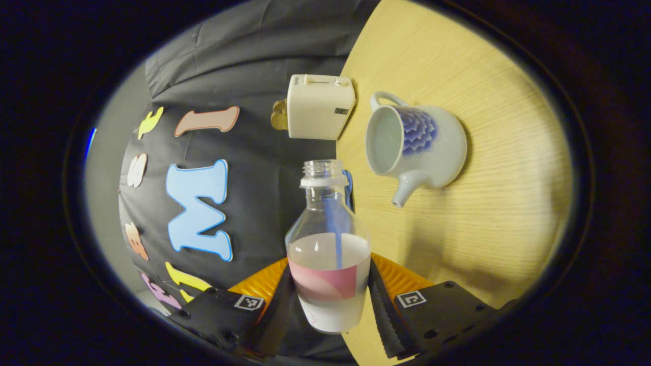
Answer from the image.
i need the depth for the point at (333, 82)
29.9 cm
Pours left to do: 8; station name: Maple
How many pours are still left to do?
8 pours
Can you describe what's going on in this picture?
A gripper with orange fingers is holding a clear bottle that has a pink band and white contents. Beside it, a pale teapot with a blue pattern and a small toy toaster sit by a light wooden surface. Colourful letter shapes lie on a dark cloth on the other side.
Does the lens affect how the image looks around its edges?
Yes, the view is a wide fisheye one with curved distortion and black around the edges.
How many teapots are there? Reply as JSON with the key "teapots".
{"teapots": 1}
Give me the direct distance from the point at (257, 249) to the teapot at (417, 147).
54.9 cm
Would you say the point at (338, 302) sits under 4 cm away from the camera?
no
How much distance separates the camera from the teapot at (417, 147)?
10.0 cm
